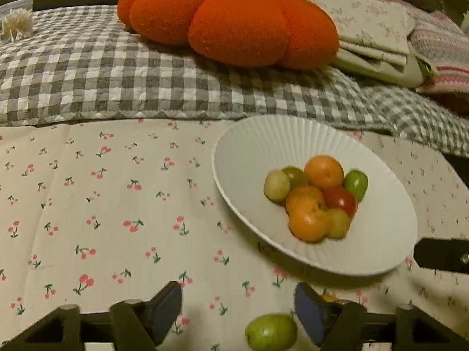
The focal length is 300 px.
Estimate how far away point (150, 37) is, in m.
0.33
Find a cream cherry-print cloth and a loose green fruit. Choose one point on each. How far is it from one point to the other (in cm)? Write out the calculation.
Cream cherry-print cloth: at (84, 210), depth ≈ 23.7 cm
Loose green fruit: at (271, 333), depth ≈ 18.0 cm
Difference in the image plane ≈ 17.8 cm
Depth difference = 23.7 − 18.0 = 5.7 cm
Straight-line distance = √(difference in the image plane² + depth difference²) = √(17.8² + 5.7²) = 18.7 cm
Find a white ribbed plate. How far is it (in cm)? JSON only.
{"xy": [243, 142], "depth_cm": 29.4}
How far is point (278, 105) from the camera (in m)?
0.38
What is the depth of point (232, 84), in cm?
36.3
